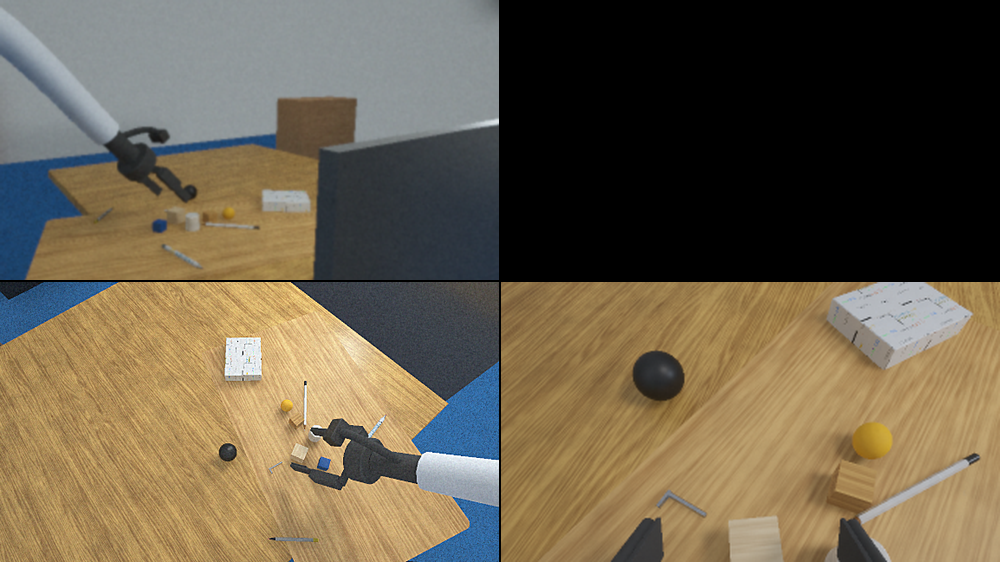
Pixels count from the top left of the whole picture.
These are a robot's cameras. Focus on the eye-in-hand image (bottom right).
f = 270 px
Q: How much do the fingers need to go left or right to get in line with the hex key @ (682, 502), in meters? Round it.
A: 0.05 m to the left
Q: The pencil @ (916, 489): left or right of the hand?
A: right
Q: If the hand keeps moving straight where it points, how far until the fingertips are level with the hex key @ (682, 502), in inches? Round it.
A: about 3 in
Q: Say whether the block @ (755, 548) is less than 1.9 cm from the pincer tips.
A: no
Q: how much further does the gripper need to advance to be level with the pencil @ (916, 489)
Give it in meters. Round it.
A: about 0.08 m
